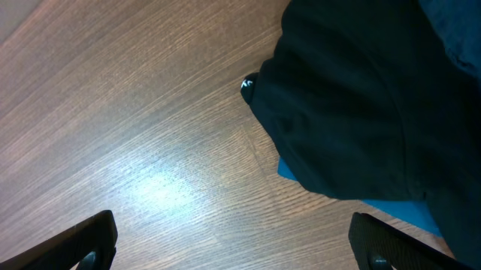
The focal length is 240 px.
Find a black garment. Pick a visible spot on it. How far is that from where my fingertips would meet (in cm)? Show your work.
Where the fingertips would meet: pixel (237, 223), depth ≈ 9.5 cm
Black garment: pixel (361, 98), depth ≈ 18.9 cm
Forward = object depth − fingertip depth = 18.9 − 9.5 = 9.4 cm
Right of the fingertips ≈ 9.6 cm
Down from the fingertips ≈ -6.3 cm
Total distance = √(forward² + right² + down²) = √(9.4² + 9.6² + (-6.3)²) = 14.8 cm
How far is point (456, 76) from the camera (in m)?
0.172
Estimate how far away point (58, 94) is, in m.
0.325
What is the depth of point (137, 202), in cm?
28.6
